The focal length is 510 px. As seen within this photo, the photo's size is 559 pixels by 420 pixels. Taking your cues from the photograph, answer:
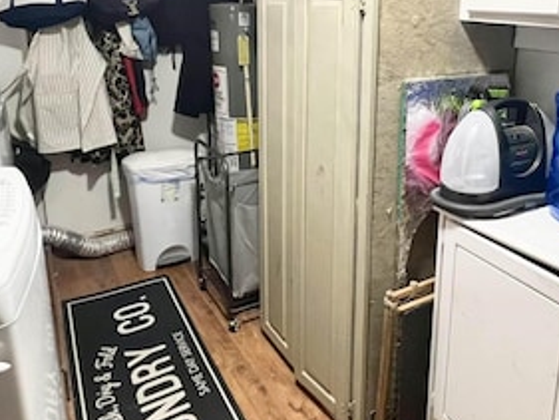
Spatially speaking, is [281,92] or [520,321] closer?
[520,321]

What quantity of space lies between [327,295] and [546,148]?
86 cm

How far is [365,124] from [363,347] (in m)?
0.72

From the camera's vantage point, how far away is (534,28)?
58.4 inches

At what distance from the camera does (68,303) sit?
270cm

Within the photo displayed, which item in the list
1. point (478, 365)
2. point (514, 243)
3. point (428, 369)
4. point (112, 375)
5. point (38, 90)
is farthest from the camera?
point (38, 90)

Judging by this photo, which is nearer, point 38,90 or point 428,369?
point 428,369

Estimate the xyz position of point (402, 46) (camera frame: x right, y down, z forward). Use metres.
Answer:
(0.36, -0.47, 1.38)

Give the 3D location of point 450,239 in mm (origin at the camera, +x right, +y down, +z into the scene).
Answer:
(505, 82, 1463)

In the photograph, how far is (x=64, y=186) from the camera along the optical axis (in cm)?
306

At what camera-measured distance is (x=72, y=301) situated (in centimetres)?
272

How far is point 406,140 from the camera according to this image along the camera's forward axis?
4.89 ft

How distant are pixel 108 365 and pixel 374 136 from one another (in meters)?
1.47

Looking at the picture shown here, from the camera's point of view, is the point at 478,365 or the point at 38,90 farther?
the point at 38,90

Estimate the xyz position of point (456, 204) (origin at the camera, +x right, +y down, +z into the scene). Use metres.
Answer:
(0.50, -0.02, 1.39)

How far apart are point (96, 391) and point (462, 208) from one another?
5.00ft

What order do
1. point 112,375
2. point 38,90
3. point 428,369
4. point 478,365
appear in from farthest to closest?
point 38,90, point 112,375, point 428,369, point 478,365

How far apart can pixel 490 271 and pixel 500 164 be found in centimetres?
29

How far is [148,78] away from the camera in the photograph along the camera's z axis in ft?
9.76

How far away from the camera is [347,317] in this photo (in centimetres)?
172

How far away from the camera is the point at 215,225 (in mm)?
2569

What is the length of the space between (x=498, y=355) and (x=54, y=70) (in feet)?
7.70

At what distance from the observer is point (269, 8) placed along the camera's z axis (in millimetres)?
1833
